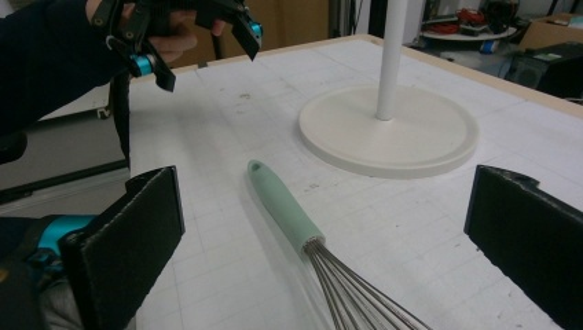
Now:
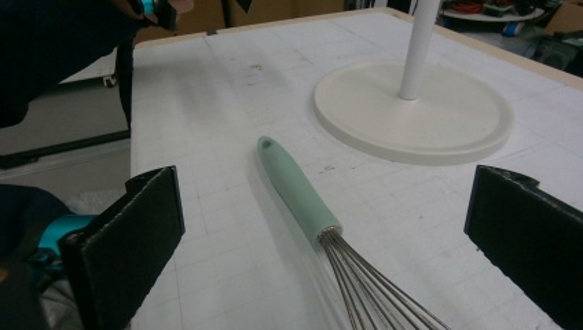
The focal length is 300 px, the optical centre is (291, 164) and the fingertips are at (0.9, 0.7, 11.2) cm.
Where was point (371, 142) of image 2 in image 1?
[351, 160]
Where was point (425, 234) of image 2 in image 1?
[401, 240]
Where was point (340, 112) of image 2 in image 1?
[322, 134]
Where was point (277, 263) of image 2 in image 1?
[268, 273]
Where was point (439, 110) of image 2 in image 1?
[412, 128]
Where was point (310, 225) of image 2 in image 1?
[296, 237]
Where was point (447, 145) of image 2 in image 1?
[419, 159]
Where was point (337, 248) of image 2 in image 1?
[321, 256]
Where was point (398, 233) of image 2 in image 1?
[376, 240]
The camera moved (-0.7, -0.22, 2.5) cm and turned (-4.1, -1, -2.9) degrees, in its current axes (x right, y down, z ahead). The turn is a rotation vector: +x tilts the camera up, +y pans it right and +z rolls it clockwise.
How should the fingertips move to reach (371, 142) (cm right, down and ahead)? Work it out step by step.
In image 1: (351, 160)
Lens distortion: small
Corrected for the turn = (351, 160) rotated by (4.1, 1, 2.9) degrees = (357, 142)
Disparity in x = 357 − 371 = -14 px
Pixels from centre = 357 − 291 = 66 px
Depth = (focal length × move right − pixels from centre × move ahead) ÷ disparity = (300 × (-0.7) − 66 × 2.5) ÷ (-14) = (-210 − 165) ÷ (-14) = -375 ÷ (-14) = 26.8 cm
Right of the camera = (x − centre x) × depth ÷ focal length = (371 − 291) × 26.8 ÷ 300 = 7.1 cm
Down from the camera = (y − centre y) × depth ÷ focal length = (142 − 164) × 26.8 ÷ 300 = -2.0 cm
From the fingertips = (right, down, depth) − fingertips = (7.1, -2.0, 26.8) − (0.9, 0.7, 11.2) = (6.2, -2.7, 15.6) cm
Between the fingers? no
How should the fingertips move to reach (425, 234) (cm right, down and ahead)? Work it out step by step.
In image 1: (401, 240)
Lens distortion: small
Corrected for the turn = (401, 240) rotated by (4.1, 1, 2.9) degrees = (402, 223)
Disparity in x = 402 − 425 = -23 px
Pixels from centre = 402 − 291 = 111 px
Depth = (focal length × move right − pixels from centre × move ahead) ÷ disparity = (300 × (-0.7) − 111 × 2.5) ÷ (-23) = (-210 − 277.5) ÷ (-23) = -487.5 ÷ (-23) = 21.2 cm
Right of the camera = (x − centre x) × depth ÷ focal length = (425 − 291) × 21.2 ÷ 300 = 9.5 cm
Down from the camera = (y − centre y) × depth ÷ focal length = (234 − 164) × 21.2 ÷ 300 = 4.9 cm
From the fingertips = (right, down, depth) − fingertips = (9.5, 4.9, 21.2) − (0.9, 0.7, 11.2) = (8.6, 4.2, 10.0) cm
Between the fingers? no
